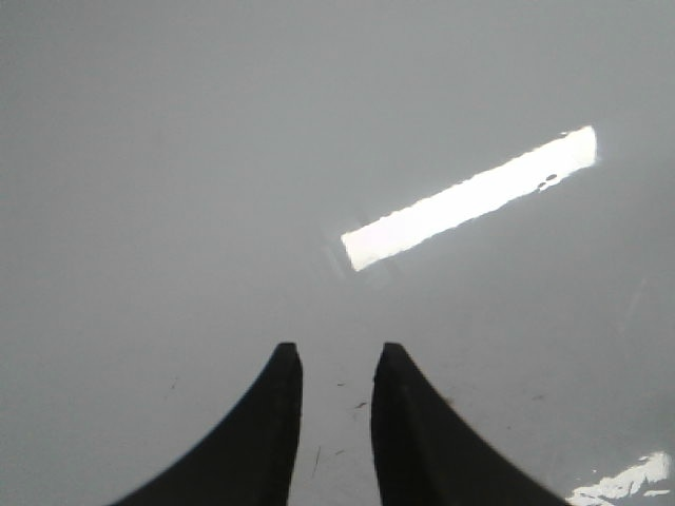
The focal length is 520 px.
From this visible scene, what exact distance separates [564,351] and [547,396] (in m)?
0.030

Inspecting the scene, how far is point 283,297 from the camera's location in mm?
354

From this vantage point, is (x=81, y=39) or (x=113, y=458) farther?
(x=81, y=39)

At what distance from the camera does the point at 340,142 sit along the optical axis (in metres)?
0.400

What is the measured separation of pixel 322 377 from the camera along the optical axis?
1.076ft

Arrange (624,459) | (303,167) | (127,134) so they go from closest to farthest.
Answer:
(624,459)
(303,167)
(127,134)

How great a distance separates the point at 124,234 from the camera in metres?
0.390

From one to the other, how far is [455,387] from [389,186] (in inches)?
5.76

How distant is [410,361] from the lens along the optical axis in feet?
0.339

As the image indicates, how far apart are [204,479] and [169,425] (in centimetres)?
29.3

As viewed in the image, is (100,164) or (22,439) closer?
(22,439)

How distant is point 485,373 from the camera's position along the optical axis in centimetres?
31.6

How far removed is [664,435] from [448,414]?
0.271 meters

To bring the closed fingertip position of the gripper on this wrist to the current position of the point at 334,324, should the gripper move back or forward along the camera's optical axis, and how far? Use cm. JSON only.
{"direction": "forward", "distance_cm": 22.5}

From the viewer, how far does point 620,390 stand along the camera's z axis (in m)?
0.302

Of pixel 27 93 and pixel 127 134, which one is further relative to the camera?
pixel 27 93

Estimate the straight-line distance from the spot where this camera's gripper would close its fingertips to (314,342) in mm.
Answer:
226

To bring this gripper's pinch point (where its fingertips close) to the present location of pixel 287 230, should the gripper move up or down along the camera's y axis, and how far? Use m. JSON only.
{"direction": "up", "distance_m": 0.034}

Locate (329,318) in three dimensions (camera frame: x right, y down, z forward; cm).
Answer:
(-0.6, 5.7, 34.4)

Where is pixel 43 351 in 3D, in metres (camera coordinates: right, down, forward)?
(-0.202, 0.082, 0.360)

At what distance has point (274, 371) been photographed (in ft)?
0.327

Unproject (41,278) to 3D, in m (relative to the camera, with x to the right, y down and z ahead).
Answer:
(-0.217, 0.034, 0.384)

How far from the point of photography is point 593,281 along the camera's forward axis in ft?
1.085

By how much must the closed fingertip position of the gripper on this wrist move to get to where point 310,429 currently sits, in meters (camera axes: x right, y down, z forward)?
(-0.016, 0.086, 0.199)

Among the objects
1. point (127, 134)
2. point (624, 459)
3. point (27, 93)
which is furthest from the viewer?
point (27, 93)

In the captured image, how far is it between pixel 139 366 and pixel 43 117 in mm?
243

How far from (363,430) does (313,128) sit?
225 millimetres
